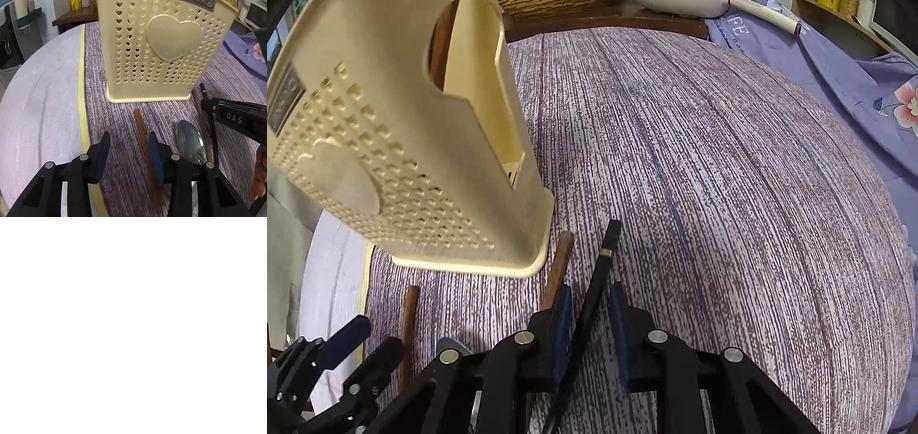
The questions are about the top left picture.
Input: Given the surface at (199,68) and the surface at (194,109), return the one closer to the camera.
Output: The surface at (199,68).
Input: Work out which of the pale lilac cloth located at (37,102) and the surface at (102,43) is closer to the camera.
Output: The surface at (102,43).
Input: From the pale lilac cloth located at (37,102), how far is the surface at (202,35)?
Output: 24.5 cm.
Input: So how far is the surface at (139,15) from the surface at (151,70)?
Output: 6.7 cm.
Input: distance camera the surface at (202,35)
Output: 8.9 cm.
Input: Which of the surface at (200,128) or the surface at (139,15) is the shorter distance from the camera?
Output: The surface at (139,15).
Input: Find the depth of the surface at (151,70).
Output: 13.1 cm.
